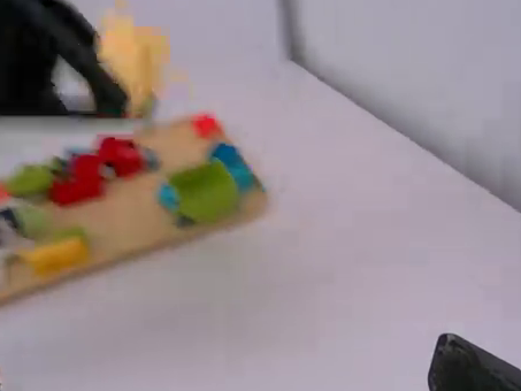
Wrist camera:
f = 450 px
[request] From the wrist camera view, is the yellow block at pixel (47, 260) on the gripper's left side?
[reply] yes
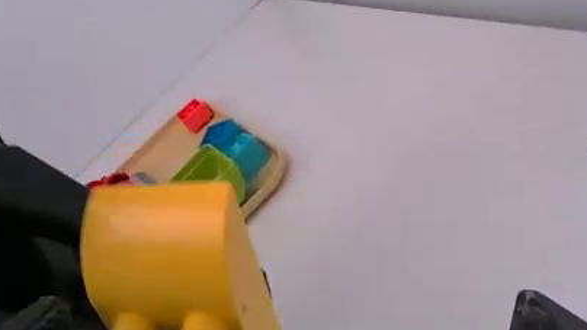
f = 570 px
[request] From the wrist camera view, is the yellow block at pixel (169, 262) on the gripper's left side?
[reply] yes
